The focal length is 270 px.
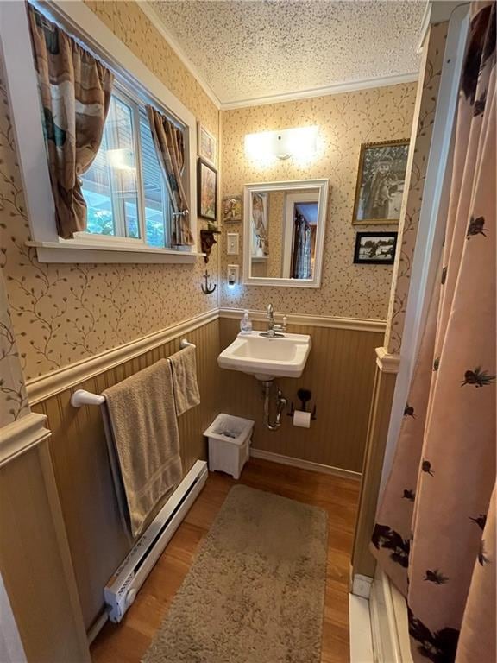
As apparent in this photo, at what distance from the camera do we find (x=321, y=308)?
5.79ft

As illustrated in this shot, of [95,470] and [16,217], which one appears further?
[95,470]

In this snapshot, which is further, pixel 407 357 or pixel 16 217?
pixel 407 357

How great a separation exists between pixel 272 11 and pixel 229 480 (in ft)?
8.11

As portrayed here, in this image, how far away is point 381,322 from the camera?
1.65m

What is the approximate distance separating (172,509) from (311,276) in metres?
1.61

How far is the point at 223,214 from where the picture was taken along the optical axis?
1.83m

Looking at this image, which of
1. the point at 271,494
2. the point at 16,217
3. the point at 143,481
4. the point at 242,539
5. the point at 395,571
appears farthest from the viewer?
the point at 271,494

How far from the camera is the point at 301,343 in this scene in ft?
5.65

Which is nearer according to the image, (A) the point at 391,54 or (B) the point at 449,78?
(B) the point at 449,78

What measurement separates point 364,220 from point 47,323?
1630 millimetres

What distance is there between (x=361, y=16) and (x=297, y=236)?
95 cm

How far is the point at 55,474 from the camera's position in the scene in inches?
34.3

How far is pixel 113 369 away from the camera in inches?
41.9

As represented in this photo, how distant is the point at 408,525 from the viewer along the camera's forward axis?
3.02 feet

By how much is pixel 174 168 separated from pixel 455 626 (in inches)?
72.6

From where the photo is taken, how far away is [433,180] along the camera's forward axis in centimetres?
83

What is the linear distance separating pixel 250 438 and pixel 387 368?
1.40m

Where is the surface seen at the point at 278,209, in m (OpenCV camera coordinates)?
(0.20, -0.81, 1.76)

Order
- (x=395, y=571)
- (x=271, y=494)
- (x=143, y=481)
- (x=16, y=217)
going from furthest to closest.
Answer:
(x=271, y=494)
(x=143, y=481)
(x=395, y=571)
(x=16, y=217)

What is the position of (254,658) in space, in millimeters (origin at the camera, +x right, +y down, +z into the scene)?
(22, 1265, 1032)

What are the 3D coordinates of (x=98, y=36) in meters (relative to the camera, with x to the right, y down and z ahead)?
(-0.48, -0.95, 0.86)

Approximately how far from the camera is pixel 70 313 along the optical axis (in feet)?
2.89
